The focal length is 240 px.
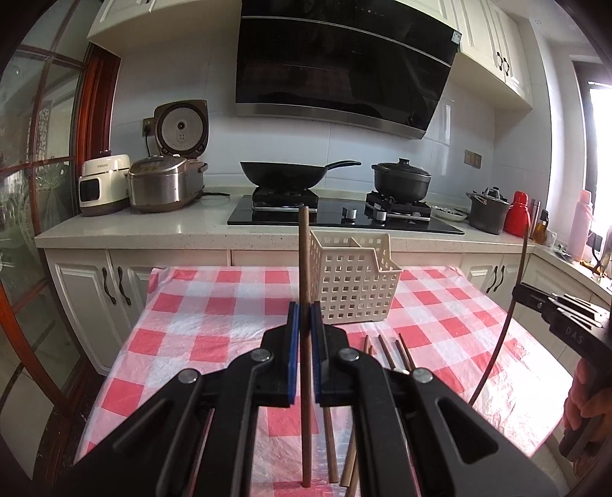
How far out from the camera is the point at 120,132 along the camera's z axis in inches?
32.33

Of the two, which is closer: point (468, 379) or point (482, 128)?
point (468, 379)

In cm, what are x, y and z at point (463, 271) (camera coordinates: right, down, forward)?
(57.3, 7.1, 71.9)

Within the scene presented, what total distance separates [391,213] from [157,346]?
2.622 feet

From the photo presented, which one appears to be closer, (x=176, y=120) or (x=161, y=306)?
(x=161, y=306)

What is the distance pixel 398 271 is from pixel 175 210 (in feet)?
2.313

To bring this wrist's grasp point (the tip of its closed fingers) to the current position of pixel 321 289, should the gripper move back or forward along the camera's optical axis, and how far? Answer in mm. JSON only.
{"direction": "forward", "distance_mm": 226}

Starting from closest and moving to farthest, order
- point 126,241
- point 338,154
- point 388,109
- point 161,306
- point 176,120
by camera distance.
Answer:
point 161,306 → point 126,241 → point 176,120 → point 388,109 → point 338,154

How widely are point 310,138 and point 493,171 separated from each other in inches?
51.42

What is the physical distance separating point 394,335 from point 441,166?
1202mm

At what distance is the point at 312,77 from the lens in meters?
0.751

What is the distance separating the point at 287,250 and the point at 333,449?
44.5 centimetres

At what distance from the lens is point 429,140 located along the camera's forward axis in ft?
3.574

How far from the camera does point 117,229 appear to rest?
0.517 m

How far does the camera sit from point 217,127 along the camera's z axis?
922mm

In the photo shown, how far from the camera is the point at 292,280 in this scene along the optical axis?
1.760 ft

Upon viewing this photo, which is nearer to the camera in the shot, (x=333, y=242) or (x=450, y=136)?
(x=333, y=242)

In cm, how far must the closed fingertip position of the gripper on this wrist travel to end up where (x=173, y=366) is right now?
26.5

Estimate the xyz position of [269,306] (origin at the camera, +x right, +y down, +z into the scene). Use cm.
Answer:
(-6.8, 10.3, 43.6)

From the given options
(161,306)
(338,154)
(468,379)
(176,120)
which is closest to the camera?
(468,379)

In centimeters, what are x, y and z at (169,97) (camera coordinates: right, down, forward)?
(-64.8, -73.9, 81.2)

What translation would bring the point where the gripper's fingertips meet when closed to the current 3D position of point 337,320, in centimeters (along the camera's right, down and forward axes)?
(5.6, 8.3, 25.9)

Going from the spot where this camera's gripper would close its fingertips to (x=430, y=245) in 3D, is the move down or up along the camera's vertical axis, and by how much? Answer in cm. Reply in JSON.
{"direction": "up", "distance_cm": 5.2}

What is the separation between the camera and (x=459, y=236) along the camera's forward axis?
0.683 metres

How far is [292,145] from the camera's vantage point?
39.89 inches

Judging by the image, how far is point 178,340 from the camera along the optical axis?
0.317m

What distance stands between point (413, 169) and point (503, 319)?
0.604 m
